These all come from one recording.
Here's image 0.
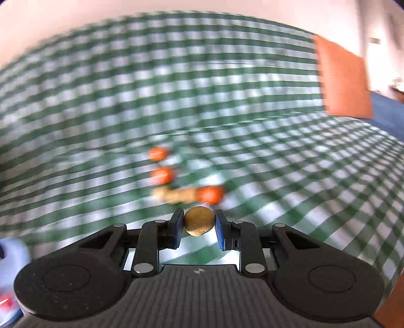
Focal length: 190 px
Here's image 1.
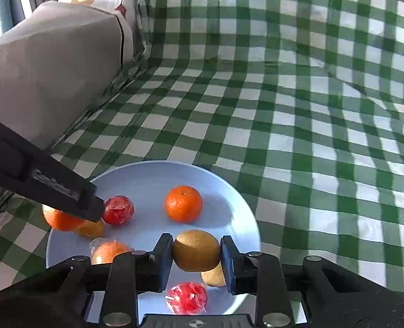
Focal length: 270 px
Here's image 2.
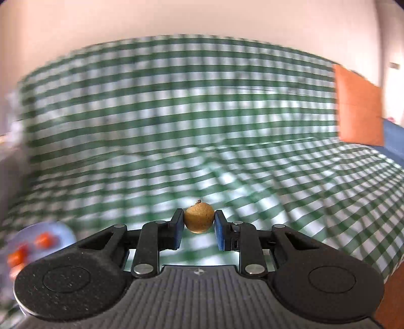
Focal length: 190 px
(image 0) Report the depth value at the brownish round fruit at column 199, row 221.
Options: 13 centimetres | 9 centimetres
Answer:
13 centimetres
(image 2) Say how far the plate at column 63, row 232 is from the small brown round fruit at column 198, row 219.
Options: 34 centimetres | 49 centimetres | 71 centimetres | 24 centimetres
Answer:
34 centimetres
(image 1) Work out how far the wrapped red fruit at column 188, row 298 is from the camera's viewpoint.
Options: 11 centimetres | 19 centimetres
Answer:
19 centimetres
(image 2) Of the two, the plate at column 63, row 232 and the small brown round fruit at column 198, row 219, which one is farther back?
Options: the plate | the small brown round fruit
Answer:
the plate
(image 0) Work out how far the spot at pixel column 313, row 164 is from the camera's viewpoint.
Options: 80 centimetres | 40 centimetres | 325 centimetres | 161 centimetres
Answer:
40 centimetres
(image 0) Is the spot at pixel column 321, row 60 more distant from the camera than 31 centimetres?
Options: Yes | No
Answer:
Yes
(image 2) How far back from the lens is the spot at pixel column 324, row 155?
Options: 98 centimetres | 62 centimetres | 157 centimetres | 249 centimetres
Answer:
62 centimetres
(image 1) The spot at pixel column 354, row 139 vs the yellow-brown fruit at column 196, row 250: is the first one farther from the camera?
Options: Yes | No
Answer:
Yes
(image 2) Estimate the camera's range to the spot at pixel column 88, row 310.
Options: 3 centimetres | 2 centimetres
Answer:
3 centimetres
